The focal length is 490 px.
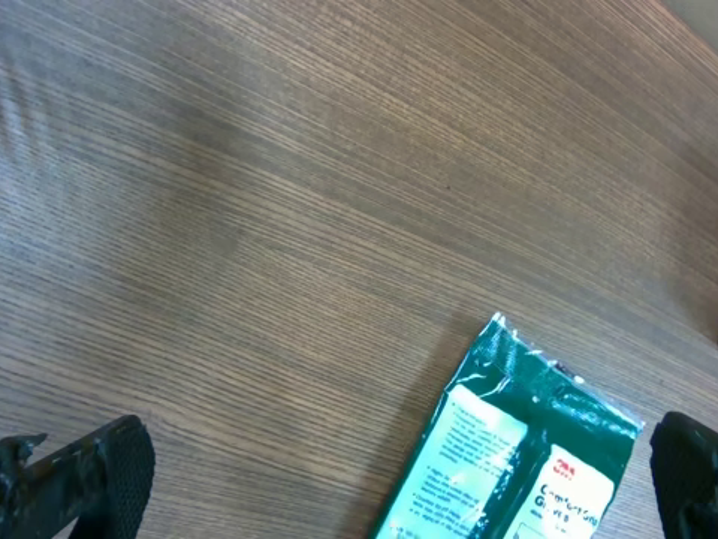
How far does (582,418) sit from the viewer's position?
283 mm

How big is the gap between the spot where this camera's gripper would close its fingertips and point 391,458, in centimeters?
18.2

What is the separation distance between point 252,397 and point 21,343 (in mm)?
99

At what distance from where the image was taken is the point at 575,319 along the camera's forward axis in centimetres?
30.1

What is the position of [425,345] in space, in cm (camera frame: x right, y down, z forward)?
(3.8, 4.2, 27.1)

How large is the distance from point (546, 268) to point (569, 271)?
18 mm

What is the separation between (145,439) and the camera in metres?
0.10

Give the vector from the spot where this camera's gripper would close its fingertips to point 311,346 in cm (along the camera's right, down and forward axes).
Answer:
(-3.2, 0.5, 15.9)

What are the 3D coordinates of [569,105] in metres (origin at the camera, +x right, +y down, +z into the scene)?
(0.138, -0.108, 0.306)

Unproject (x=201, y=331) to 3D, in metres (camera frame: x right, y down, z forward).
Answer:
(-0.074, 0.030, 0.239)

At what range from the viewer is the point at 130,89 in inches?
9.25

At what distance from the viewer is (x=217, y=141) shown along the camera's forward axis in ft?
0.80

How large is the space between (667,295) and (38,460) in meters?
0.38

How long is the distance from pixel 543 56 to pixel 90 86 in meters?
0.26

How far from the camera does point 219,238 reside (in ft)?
0.80

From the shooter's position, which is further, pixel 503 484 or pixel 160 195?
pixel 503 484

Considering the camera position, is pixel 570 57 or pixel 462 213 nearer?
pixel 462 213

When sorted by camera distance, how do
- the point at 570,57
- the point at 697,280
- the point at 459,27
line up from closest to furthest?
1. the point at 459,27
2. the point at 570,57
3. the point at 697,280

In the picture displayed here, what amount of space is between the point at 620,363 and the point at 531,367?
7.8 cm

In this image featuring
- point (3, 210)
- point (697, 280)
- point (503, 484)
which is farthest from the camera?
point (697, 280)

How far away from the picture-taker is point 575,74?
0.31 metres

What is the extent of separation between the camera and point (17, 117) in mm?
222

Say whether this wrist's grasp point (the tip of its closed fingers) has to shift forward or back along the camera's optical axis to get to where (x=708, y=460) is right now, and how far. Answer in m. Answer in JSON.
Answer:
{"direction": "back", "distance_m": 0.022}

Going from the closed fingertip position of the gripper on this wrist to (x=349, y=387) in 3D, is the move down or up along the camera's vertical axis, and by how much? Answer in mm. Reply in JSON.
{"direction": "down", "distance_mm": 28}

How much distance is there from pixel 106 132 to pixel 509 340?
234mm

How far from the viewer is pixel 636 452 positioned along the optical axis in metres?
0.31

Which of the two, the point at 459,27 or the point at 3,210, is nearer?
the point at 3,210
